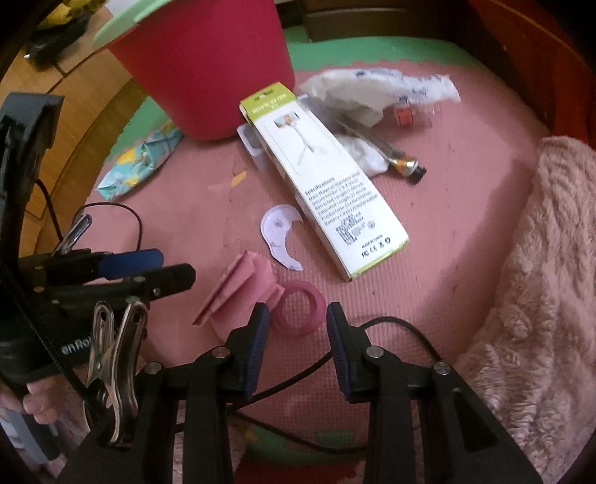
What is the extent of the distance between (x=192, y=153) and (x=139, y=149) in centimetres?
18.6

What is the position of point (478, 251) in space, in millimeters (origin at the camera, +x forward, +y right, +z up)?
(165, 167, -1)

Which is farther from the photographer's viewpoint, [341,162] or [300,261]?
[300,261]

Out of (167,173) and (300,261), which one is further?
(167,173)

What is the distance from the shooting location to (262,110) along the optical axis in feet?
0.635

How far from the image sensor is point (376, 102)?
0.478 feet

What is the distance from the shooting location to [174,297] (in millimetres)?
230

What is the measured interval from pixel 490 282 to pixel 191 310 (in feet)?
0.974

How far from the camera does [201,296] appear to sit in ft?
0.723

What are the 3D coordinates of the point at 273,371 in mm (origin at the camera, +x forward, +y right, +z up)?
(177, -22, -105)

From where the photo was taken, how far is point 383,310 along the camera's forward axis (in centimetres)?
17.2

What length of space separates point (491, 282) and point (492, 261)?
20 millimetres

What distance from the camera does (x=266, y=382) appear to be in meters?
0.175

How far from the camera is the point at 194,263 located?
0.781 feet

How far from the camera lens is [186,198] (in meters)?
0.280

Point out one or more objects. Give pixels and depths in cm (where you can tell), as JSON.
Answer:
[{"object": "pink ring", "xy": [298, 309]}, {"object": "fluffy pink blanket", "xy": [540, 279]}, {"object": "black cable", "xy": [398, 320]}, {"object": "pink paper", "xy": [242, 290], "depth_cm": 17.0}, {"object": "small tube", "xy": [399, 160], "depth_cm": 19.1}]

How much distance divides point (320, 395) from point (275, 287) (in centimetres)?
9.9

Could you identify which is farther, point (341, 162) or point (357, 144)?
point (357, 144)
